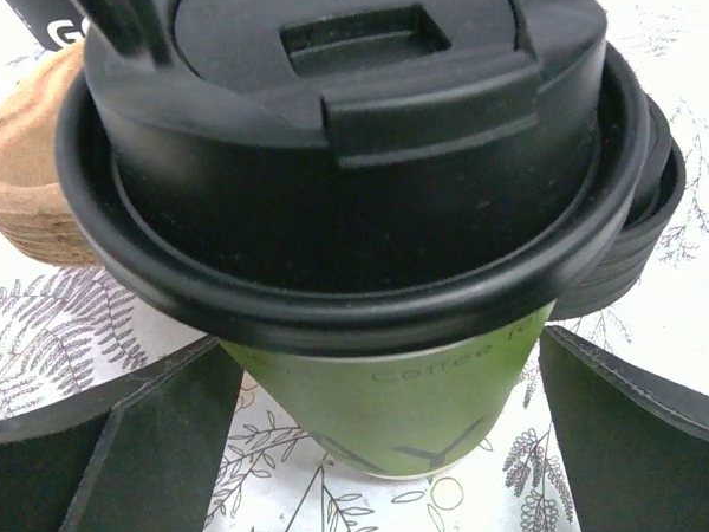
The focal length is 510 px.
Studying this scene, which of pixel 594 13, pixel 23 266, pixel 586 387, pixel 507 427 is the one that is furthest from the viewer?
pixel 23 266

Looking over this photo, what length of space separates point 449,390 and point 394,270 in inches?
1.56

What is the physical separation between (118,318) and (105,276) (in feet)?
0.083

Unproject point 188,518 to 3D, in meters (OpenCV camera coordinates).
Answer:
(-0.035, 0.054, 0.112)

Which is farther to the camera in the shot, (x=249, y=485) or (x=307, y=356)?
(x=249, y=485)

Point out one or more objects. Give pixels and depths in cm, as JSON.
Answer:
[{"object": "chunky round black plastic lid", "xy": [358, 154], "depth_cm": 5.3}]

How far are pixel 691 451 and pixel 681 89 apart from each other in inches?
9.47

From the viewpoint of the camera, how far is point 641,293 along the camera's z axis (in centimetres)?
17.5

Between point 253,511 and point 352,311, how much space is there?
0.116 m

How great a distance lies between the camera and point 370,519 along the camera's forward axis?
0.144m

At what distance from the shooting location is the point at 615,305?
0.568 feet

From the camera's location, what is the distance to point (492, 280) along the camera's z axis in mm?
61

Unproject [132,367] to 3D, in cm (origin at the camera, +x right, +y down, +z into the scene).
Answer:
(-7.9, 3.6, 19.0)

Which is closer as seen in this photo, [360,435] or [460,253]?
[460,253]

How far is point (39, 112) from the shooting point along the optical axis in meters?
0.183

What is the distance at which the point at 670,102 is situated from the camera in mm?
237

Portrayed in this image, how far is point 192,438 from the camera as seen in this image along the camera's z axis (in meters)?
0.114

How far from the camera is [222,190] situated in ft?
0.193
